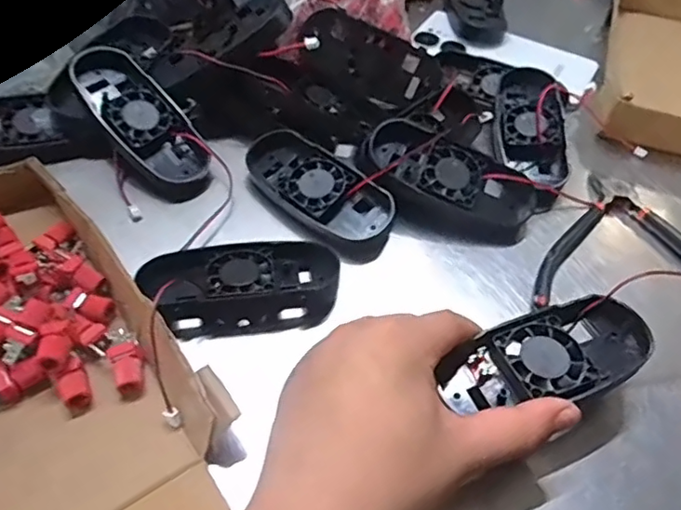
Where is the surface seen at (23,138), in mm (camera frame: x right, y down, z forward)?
(-223, -82, 401)

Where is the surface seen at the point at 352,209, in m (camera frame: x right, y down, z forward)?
(0.008, -0.030, 0.383)

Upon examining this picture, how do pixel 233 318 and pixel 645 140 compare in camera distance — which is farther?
pixel 645 140

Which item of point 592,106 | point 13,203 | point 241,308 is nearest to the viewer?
point 241,308

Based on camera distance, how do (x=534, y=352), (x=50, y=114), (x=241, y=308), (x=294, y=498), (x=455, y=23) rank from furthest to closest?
1. (x=455, y=23)
2. (x=50, y=114)
3. (x=241, y=308)
4. (x=534, y=352)
5. (x=294, y=498)

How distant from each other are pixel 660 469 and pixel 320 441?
0.181m

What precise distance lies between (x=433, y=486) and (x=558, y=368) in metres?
0.097

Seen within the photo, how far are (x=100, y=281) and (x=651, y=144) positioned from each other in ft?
1.332

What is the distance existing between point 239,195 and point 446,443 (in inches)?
9.31

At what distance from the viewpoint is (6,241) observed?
0.338 m

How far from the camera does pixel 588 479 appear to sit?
0.282 m

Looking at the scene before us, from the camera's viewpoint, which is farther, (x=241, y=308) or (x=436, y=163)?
(x=436, y=163)

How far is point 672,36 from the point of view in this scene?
531 millimetres

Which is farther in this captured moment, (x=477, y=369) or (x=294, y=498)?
(x=477, y=369)

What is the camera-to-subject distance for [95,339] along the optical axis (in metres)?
0.305

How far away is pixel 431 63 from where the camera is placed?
0.448 meters

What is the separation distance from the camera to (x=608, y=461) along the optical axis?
0.940 ft

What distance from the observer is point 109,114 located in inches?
15.19

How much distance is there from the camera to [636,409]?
0.303m

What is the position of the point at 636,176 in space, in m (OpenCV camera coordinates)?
(0.224, -0.059, 0.430)

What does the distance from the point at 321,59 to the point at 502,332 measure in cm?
25.6

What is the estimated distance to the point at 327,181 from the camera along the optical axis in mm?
383

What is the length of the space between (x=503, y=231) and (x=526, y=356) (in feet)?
0.384
